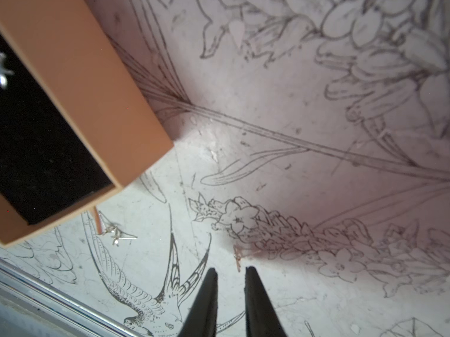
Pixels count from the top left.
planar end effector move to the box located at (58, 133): left 6.1 centimetres / up 6.6 centimetres
